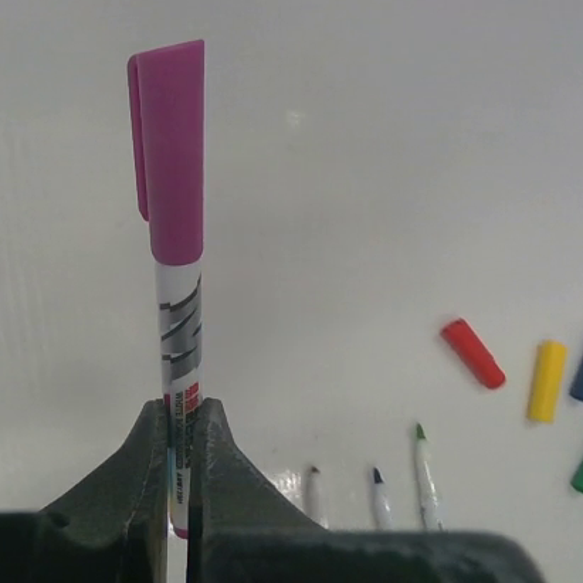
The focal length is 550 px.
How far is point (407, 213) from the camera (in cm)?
25.9
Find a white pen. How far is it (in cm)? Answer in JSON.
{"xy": [429, 498], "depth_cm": 26.1}
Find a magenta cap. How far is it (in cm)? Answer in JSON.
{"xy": [163, 75], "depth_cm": 9.1}
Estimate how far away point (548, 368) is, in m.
0.282
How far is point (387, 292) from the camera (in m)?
0.256
